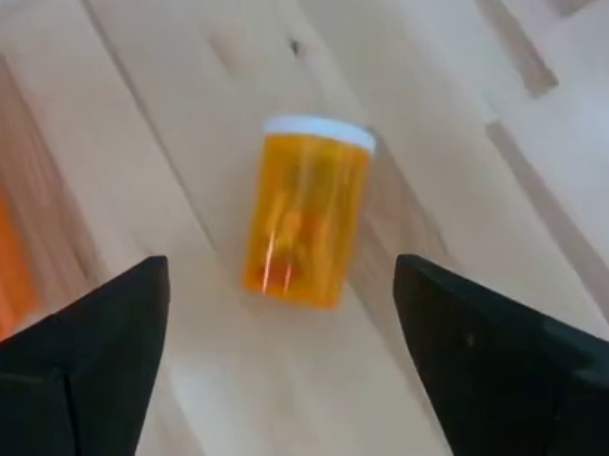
(1) What length does the pill bottle near (317,147) have in inches?
Solution: 2.8 inches
(2) What's the grasp width for the pill bottle near (317,147) in inches?
Solution: 1.6 inches
